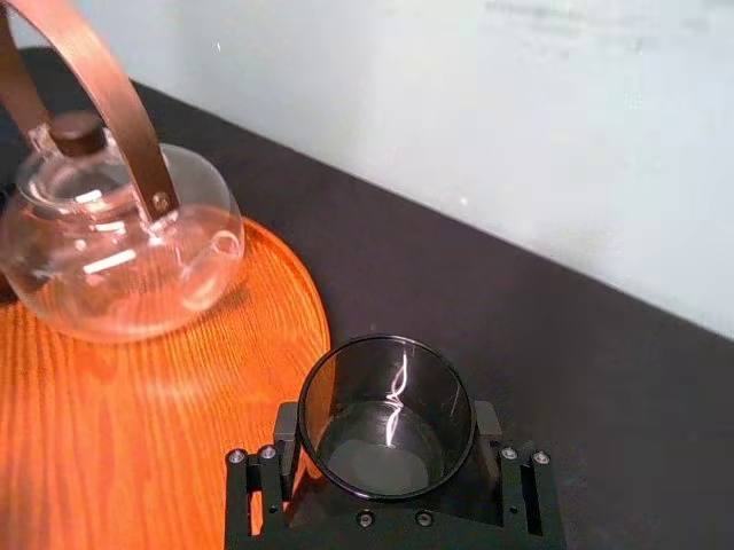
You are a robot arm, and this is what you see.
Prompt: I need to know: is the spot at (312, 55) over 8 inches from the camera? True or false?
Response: true

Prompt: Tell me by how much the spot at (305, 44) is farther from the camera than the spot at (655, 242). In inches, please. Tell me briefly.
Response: Roughly 3.1 inches farther from the camera.

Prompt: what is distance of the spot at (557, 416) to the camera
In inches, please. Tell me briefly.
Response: The camera is 10.3 inches from the spot at (557, 416).

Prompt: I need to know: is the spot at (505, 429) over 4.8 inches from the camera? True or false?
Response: true

